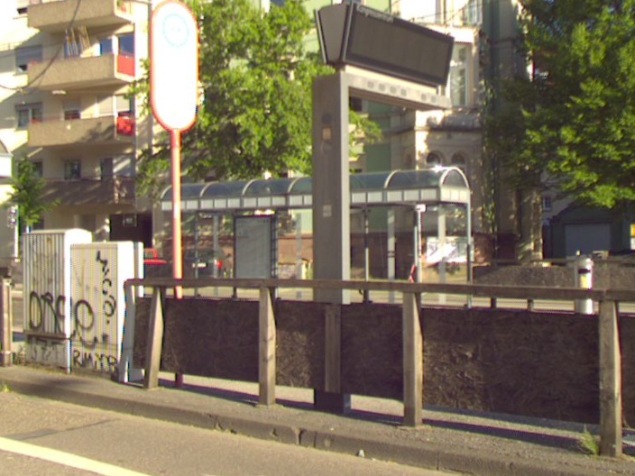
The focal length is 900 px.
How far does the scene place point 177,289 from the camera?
830cm

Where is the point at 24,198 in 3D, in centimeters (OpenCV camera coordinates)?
(-1263, -164, 3819)

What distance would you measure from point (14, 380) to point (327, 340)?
3691mm

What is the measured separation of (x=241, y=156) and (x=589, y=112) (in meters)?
13.5

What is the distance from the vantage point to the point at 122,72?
132 feet

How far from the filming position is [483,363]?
6216 millimetres

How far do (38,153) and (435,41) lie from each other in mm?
38276

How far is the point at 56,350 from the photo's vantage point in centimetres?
924

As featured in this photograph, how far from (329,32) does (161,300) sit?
285 cm

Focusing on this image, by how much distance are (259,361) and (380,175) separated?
2896cm

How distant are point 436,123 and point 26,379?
90.1ft

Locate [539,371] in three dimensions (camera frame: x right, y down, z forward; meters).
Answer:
(1.45, 0.85, 5.98)

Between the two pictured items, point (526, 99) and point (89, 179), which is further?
point (89, 179)

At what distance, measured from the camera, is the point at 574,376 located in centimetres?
582

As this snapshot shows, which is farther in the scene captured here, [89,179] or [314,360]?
[89,179]

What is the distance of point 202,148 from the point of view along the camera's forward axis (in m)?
32.1

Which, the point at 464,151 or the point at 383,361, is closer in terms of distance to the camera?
the point at 383,361

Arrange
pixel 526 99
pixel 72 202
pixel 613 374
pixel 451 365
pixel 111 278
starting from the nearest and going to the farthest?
pixel 613 374, pixel 451 365, pixel 111 278, pixel 526 99, pixel 72 202

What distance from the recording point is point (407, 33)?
775cm

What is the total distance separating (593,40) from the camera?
31036 mm

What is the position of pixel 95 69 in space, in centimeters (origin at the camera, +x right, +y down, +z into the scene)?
(-1011, -743, 4026)

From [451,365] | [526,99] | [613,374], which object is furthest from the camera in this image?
[526,99]

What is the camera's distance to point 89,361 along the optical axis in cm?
880
